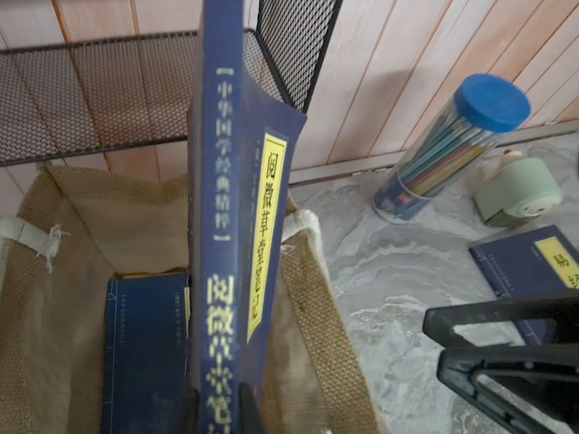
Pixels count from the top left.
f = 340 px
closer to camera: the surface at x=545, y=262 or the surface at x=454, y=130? The surface at x=454, y=130.
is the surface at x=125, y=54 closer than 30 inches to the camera yes
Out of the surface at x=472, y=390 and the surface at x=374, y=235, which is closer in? The surface at x=472, y=390 is closer.
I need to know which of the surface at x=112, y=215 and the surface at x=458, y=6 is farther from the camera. It's the surface at x=458, y=6.
